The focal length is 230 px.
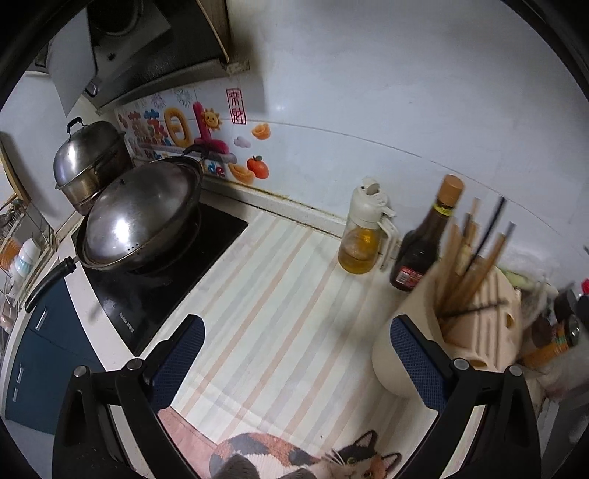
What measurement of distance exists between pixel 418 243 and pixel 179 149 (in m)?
0.689

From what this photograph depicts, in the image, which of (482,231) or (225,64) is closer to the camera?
(225,64)

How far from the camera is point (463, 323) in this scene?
170 mm

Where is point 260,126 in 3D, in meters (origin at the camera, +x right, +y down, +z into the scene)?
(-0.069, -0.245, 0.392)

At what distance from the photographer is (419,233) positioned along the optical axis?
31.5 centimetres

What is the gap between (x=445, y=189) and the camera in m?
0.241

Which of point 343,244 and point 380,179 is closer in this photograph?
point 380,179

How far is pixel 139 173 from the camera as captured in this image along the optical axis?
1.251ft

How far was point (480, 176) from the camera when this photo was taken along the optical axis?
0.238m

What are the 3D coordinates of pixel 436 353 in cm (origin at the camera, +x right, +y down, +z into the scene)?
(5.8, 4.2, 7.2)

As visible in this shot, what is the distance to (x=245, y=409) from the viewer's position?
29.2 centimetres

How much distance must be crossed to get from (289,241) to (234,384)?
0.315 m

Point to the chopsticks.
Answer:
(465,264)

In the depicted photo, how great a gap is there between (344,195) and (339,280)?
166mm

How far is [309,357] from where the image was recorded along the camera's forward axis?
345 millimetres

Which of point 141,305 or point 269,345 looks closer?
point 269,345

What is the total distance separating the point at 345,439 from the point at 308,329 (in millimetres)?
208

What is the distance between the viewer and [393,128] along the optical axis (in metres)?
0.272
